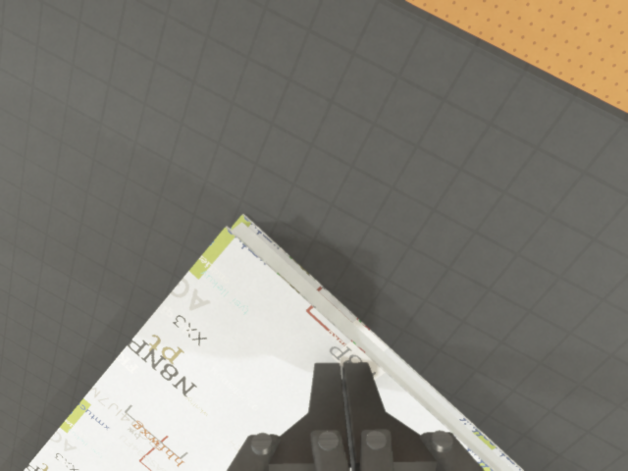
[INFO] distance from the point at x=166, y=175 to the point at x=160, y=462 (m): 0.12
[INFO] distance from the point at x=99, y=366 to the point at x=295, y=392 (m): 0.09
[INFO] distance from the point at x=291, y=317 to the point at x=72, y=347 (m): 0.11
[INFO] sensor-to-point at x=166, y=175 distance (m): 0.12
